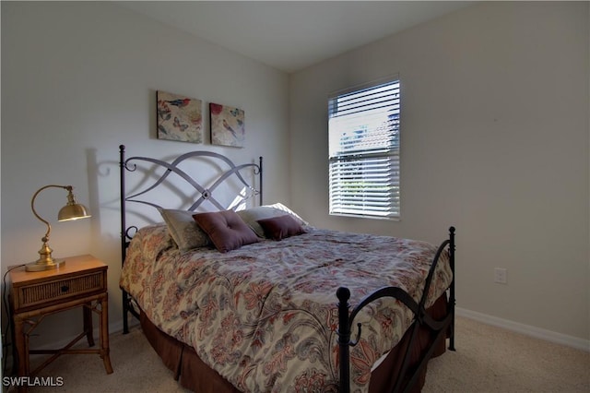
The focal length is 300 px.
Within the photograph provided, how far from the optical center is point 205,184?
308 centimetres

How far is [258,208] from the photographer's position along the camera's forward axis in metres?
2.85

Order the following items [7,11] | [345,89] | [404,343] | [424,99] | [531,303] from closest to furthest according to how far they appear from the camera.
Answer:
[404,343]
[7,11]
[531,303]
[424,99]
[345,89]

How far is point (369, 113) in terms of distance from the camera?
3.26 metres

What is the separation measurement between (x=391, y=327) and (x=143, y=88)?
2.67m

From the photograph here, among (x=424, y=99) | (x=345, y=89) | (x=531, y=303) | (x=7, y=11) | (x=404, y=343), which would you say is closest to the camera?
(x=404, y=343)

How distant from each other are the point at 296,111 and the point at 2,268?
3.18 meters

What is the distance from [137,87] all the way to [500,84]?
118 inches

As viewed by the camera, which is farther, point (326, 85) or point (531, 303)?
point (326, 85)

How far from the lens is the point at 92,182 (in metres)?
2.36

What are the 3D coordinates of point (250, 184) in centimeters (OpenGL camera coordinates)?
(-52, 13, -353)

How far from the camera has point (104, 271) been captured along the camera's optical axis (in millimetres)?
1944

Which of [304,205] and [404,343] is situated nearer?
[404,343]

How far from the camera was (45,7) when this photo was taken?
215 cm

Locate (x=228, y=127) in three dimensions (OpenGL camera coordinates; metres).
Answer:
(-0.71, 0.73, -3.24)

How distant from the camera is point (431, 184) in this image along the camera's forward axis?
9.29 feet

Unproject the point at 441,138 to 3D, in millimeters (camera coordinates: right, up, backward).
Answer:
(1333, 525, -2764)

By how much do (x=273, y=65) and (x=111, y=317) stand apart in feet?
10.3

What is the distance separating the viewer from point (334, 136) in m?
3.58

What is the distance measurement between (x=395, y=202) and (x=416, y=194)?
232mm

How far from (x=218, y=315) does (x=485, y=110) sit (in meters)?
2.56

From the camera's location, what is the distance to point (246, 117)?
3.47 m

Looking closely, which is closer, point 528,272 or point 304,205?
point 528,272
